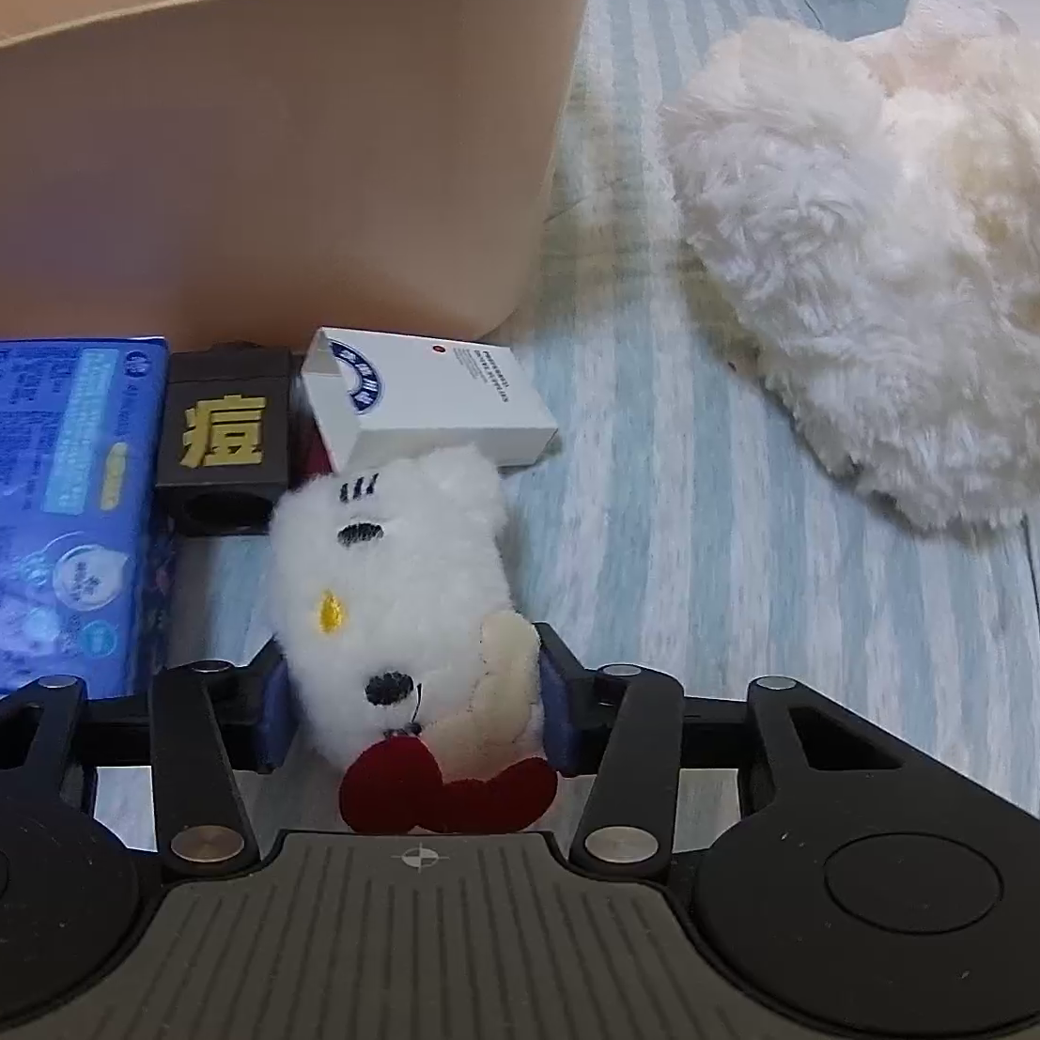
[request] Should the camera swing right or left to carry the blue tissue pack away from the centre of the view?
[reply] right
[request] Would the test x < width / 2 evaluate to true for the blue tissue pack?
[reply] yes
